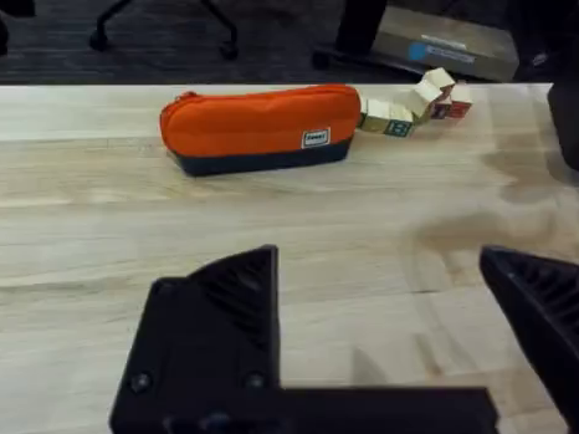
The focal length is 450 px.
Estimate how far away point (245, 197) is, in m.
0.533
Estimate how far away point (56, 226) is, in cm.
48.6
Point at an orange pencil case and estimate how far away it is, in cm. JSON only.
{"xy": [259, 124], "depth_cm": 49.6}
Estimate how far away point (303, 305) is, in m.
0.477
